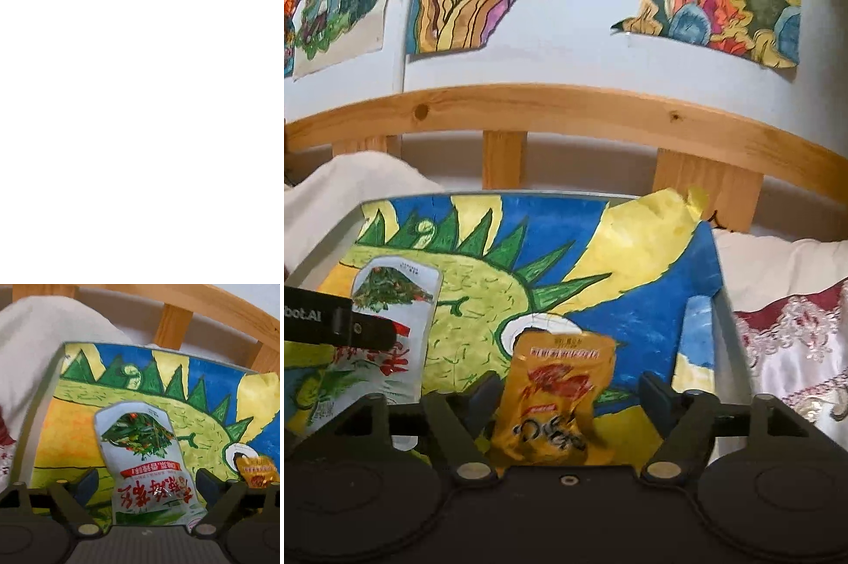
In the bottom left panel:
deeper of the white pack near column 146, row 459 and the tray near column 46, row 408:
The tray
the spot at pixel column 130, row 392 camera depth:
24 cm
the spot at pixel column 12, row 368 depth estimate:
19 cm
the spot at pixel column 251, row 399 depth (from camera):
28 cm
